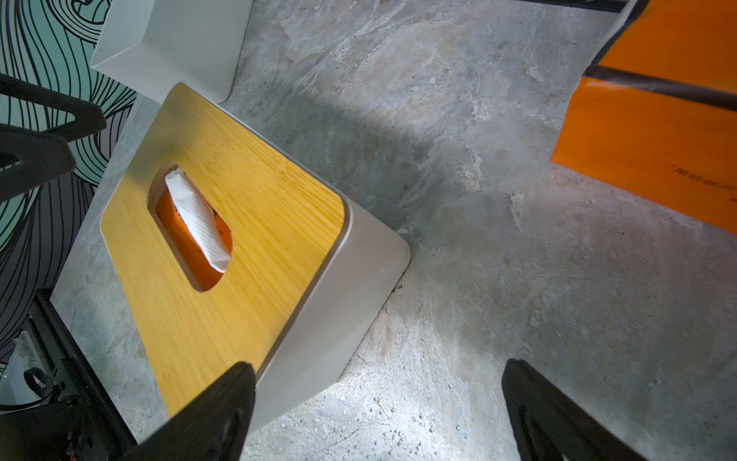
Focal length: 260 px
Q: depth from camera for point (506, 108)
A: About 7.0 inches from the camera.
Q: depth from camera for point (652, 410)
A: About 4.9 inches from the camera.
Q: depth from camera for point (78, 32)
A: About 18.4 inches from the camera.
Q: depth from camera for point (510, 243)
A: About 6.4 inches from the camera.
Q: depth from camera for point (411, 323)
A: About 7.0 inches from the camera.
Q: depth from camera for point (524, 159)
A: About 6.6 inches from the camera.
